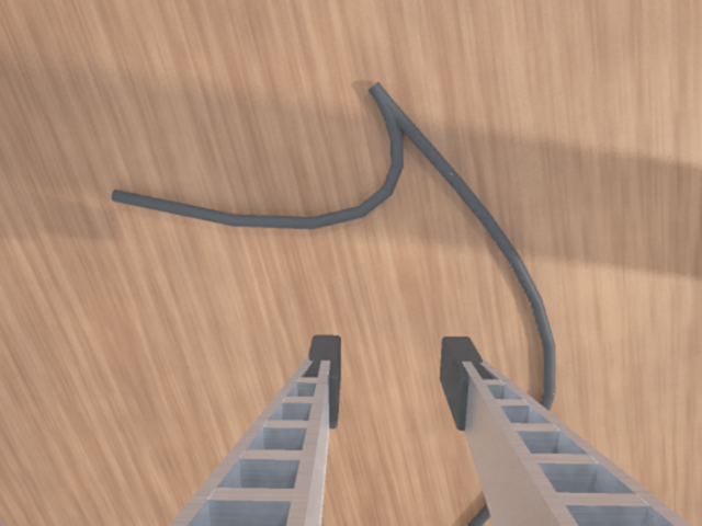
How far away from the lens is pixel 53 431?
0.830 feet

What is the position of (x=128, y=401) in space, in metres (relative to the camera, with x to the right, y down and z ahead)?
(-0.121, 0.075, 0.246)

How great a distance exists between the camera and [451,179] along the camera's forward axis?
199 millimetres

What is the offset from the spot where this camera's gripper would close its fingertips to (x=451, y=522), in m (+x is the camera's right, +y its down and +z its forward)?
(0.047, 0.123, 0.131)

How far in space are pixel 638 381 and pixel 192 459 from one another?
244mm

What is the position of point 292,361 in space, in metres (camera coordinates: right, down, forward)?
(-0.030, 0.051, 0.235)

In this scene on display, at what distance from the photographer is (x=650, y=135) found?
19.6cm

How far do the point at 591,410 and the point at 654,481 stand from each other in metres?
0.06

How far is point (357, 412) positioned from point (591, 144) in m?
0.17

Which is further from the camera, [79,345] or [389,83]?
[79,345]

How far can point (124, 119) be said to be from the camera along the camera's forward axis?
20.2 cm

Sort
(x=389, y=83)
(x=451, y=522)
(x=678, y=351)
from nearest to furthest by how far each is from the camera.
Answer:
(x=389, y=83) → (x=678, y=351) → (x=451, y=522)

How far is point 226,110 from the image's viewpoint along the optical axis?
7.83 inches

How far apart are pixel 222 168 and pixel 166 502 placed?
199mm

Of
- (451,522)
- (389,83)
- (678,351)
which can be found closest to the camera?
(389,83)

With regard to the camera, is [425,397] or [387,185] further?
[425,397]

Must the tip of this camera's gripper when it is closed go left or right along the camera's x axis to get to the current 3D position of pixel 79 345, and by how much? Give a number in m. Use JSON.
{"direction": "left", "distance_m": 0.153}

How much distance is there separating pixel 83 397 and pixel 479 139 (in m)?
0.24

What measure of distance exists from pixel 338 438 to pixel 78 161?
7.48 inches

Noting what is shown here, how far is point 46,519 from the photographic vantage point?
27.3 cm

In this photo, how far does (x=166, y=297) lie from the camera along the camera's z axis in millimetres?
227

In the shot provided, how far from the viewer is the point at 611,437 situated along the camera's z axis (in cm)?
24.2

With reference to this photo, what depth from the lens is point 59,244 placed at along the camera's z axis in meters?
0.22

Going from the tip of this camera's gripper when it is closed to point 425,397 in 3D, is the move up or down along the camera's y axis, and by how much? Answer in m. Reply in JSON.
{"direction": "down", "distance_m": 0.043}

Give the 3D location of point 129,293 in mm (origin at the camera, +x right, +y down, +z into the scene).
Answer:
(-111, 15, 226)

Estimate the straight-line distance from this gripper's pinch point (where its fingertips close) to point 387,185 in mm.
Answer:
93
